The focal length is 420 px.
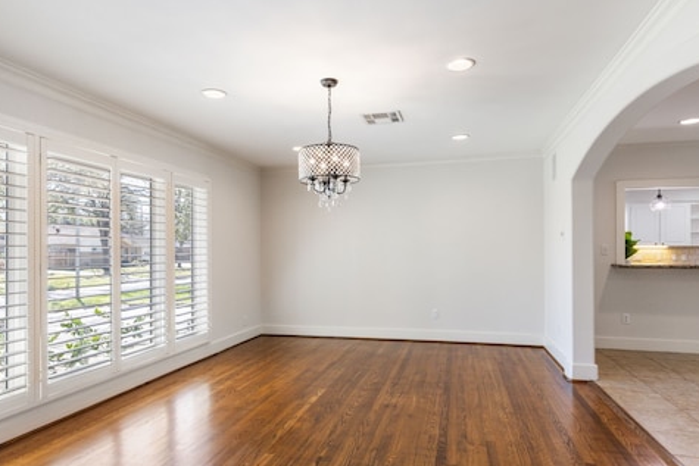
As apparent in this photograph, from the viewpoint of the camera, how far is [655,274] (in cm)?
534

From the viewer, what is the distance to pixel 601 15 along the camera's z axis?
7.99 ft

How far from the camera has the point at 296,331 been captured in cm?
649

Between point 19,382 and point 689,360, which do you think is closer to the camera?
point 19,382

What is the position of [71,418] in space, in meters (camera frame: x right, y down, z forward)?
(-2.25, 1.50, 3.25)

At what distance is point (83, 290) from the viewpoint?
11.2 ft

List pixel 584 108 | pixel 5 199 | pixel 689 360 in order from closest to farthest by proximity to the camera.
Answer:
pixel 5 199, pixel 584 108, pixel 689 360

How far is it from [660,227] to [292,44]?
27.0 feet

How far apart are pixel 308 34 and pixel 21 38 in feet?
5.85

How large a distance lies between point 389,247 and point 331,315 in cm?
138

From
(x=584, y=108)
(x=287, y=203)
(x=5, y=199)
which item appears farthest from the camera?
(x=287, y=203)

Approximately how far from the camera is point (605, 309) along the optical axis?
17.9ft

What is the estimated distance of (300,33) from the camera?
256cm

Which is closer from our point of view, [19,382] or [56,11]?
[56,11]

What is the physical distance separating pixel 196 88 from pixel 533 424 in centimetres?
373

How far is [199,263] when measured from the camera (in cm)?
500

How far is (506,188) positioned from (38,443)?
5.70 metres

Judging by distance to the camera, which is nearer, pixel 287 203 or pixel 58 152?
pixel 58 152

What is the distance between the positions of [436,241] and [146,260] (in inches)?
151

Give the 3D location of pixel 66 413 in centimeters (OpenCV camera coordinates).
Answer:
(-228, 146, 325)

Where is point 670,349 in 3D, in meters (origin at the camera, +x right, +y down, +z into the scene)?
(4.04, 1.48, 5.25)

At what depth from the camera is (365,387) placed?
398 centimetres

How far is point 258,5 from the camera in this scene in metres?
2.27
